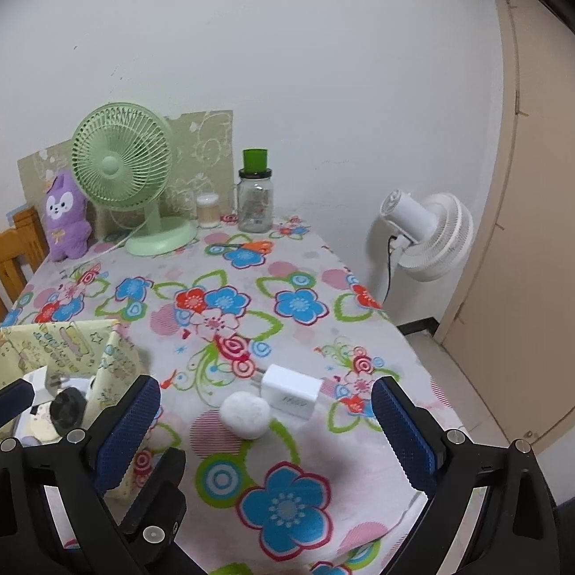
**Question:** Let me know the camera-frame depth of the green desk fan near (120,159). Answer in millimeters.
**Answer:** 366 millimeters

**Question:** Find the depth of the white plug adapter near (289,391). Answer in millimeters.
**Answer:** 246 millimeters

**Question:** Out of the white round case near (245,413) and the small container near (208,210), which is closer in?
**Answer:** The white round case

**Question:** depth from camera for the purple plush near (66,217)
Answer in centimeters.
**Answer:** 48.9 centimeters

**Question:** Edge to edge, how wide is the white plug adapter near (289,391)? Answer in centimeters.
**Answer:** 5.6 centimeters

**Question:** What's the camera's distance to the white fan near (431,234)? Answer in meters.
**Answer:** 0.643 meters

